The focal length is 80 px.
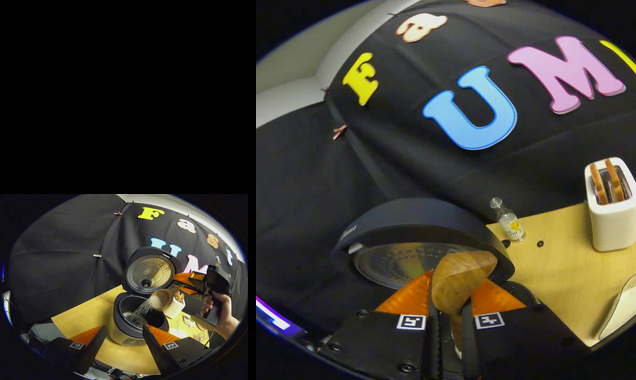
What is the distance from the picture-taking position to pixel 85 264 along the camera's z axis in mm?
768

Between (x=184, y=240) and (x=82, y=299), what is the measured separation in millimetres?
1405

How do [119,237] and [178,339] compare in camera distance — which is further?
[119,237]

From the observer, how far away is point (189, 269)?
620 millimetres

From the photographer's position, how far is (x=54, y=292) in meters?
0.548

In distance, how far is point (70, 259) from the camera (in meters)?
0.581

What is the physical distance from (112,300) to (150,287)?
284 mm

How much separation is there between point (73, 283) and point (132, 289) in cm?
66.0

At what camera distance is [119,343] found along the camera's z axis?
0.771 ft

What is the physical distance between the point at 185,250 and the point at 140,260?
69.3 cm

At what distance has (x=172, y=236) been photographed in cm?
57.4

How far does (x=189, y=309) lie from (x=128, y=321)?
91.7 centimetres

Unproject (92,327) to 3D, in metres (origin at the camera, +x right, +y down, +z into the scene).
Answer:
(-0.142, 0.201, 0.304)

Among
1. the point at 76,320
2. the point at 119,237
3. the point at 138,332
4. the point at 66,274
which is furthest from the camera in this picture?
the point at 119,237

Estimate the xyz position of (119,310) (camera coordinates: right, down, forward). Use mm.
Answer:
(-16, 86, 259)

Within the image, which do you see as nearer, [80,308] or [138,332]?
[138,332]

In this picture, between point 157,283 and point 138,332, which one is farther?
point 157,283

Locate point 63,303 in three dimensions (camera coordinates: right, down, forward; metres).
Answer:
(-0.645, 0.192, 0.685)

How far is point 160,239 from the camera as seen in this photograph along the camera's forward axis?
25.36 inches

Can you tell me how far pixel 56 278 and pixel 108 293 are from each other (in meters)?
0.485

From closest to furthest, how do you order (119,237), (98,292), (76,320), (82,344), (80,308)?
(82,344)
(76,320)
(80,308)
(119,237)
(98,292)

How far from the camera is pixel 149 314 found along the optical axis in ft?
1.231

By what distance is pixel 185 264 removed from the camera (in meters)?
0.626
